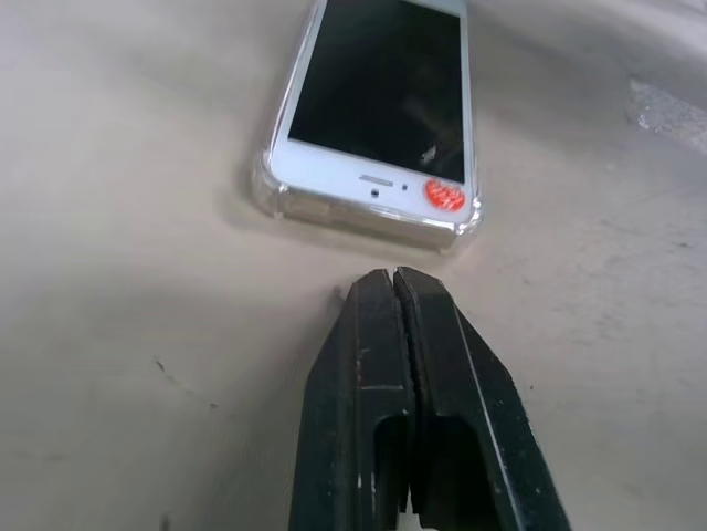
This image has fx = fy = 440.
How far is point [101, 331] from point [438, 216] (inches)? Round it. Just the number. 3
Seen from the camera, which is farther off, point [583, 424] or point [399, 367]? point [583, 424]
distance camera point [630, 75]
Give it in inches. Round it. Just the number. 8
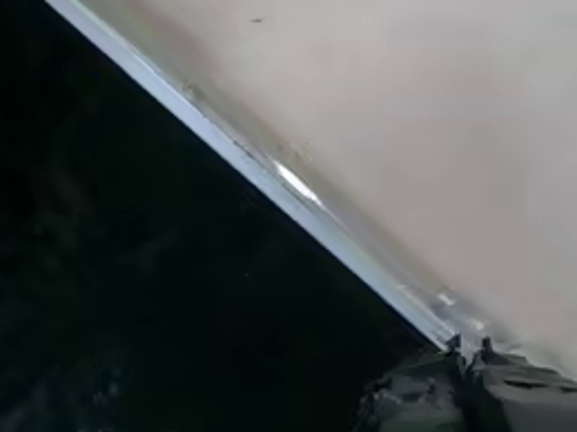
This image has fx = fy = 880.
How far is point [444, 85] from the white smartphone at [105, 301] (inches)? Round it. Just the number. 2
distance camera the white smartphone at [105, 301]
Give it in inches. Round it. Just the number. 4
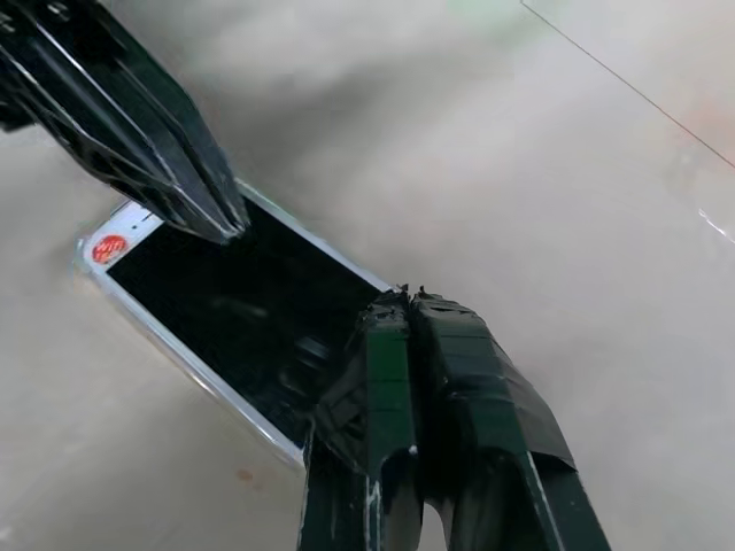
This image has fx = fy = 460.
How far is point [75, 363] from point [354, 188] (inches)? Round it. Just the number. 4
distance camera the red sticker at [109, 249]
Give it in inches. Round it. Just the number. 6
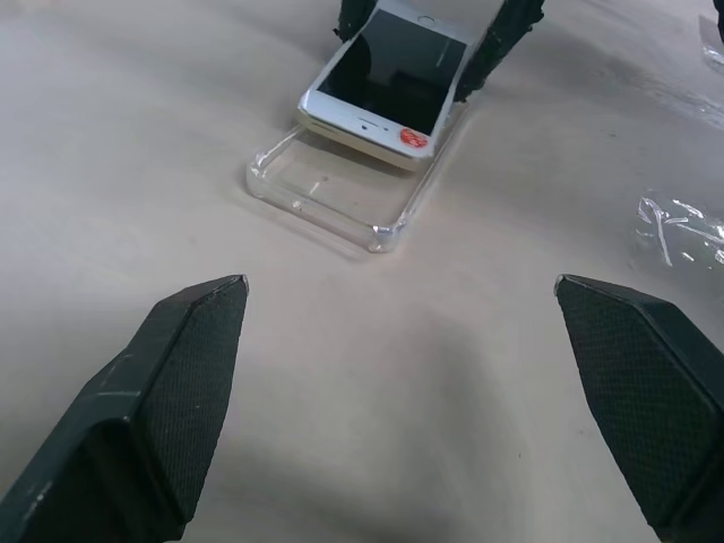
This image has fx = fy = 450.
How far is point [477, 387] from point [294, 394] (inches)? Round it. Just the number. 2
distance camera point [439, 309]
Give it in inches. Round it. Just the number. 5
